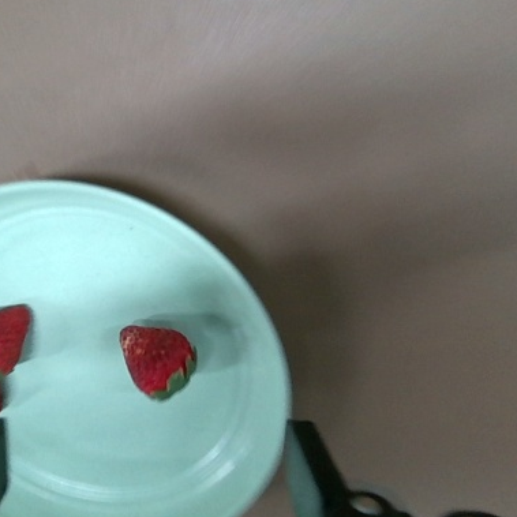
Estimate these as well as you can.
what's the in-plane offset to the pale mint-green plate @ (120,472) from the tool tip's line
left 2 cm and down 7 cm
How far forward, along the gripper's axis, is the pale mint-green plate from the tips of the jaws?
10 cm
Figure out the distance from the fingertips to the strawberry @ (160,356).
6 cm
